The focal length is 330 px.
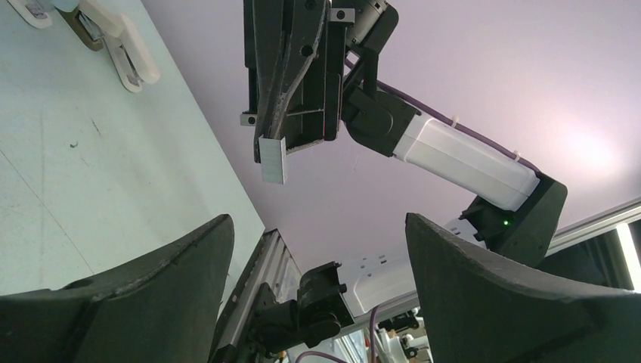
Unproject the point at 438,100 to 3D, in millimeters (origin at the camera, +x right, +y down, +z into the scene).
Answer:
(248, -174, 688)

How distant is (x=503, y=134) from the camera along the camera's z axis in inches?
27.68

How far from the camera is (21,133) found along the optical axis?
0.875 feet

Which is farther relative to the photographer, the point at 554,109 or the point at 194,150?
the point at 554,109

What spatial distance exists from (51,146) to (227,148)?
437 mm

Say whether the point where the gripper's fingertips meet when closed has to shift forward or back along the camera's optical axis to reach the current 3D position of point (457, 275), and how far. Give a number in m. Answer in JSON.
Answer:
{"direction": "back", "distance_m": 0.057}

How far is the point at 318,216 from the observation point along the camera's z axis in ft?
2.51

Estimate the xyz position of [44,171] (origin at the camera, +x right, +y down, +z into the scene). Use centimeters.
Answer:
(-23.4, -1.0, 27.2)

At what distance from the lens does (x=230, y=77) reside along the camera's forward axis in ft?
2.25

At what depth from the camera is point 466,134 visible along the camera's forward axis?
0.36 m

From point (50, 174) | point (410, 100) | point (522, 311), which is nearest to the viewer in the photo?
point (522, 311)

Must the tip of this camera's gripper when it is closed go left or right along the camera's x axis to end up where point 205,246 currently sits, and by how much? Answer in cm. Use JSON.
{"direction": "left", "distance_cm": 3.9}

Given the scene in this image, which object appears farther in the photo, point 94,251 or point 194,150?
point 194,150

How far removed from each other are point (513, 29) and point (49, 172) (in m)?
0.78

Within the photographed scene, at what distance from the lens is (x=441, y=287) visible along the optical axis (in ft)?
0.34

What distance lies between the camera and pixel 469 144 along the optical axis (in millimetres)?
354

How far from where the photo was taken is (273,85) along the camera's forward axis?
0.19 meters

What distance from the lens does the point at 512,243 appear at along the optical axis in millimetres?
382

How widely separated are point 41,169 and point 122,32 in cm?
24.9

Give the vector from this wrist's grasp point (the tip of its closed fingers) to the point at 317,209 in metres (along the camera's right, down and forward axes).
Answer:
(-0.008, 0.044, 0.610)

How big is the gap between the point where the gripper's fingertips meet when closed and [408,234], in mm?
41

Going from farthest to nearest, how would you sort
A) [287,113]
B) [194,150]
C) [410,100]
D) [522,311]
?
[194,150] > [410,100] > [287,113] > [522,311]

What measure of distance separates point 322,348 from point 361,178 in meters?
0.37

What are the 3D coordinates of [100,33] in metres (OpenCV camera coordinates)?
(-0.279, -0.188, 0.405)

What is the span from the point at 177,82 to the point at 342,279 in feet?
1.55

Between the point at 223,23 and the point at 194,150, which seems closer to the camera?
the point at 194,150

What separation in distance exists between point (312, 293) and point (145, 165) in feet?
0.90
